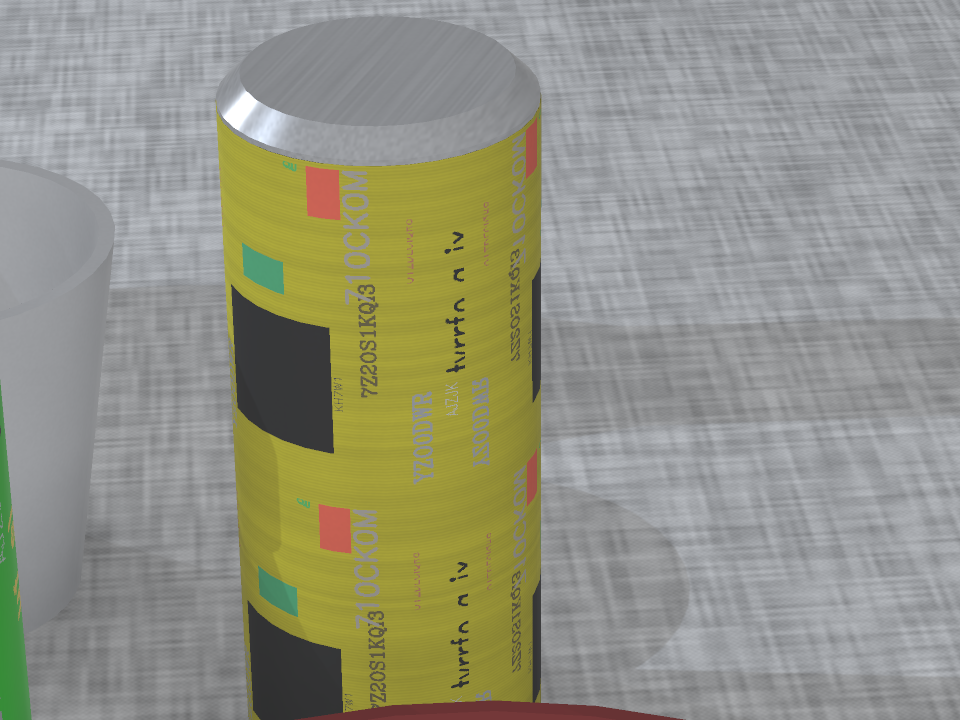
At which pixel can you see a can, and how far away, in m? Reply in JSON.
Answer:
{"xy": [384, 365], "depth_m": 0.511}

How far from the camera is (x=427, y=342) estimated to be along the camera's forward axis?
51.1 cm

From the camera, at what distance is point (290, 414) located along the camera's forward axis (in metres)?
0.521

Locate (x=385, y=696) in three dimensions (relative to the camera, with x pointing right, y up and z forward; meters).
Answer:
(-0.016, -0.058, 0.542)

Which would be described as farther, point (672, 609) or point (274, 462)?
point (672, 609)

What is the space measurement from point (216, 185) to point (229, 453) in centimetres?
13.3

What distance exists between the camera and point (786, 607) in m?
0.619

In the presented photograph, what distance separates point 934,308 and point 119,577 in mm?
209

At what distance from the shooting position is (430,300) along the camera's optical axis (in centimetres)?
50.7

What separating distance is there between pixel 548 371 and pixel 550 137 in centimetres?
12.5

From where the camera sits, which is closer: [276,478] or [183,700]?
[276,478]

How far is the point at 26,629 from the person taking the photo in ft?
2.009

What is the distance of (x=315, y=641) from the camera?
54.0cm

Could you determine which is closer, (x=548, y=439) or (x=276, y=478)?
(x=276, y=478)

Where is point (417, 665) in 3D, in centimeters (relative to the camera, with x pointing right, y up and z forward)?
(-1.1, -5.2, 54.0)

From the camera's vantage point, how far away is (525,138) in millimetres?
509

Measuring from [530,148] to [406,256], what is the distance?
0.028m

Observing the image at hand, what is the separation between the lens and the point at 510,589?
0.544 metres
